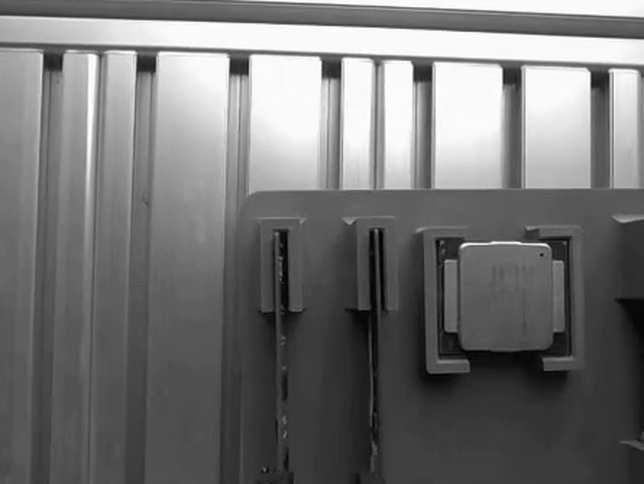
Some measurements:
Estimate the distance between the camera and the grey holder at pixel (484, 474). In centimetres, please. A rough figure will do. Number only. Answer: 23
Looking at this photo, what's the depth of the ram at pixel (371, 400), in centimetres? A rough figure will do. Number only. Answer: 22
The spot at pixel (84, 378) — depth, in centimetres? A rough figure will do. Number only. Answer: 23
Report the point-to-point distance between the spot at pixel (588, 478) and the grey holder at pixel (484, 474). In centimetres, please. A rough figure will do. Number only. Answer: 5
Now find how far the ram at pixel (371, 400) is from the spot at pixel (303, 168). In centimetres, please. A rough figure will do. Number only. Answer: 10
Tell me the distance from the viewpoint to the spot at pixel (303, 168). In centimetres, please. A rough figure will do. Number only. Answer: 25
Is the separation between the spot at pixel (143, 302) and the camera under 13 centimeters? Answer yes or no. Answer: No
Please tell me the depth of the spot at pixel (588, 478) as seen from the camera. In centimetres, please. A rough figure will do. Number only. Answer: 24
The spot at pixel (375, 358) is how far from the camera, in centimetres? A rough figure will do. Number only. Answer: 21
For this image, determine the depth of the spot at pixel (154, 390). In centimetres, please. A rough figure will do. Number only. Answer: 23
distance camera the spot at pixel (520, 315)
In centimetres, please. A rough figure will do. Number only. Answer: 23
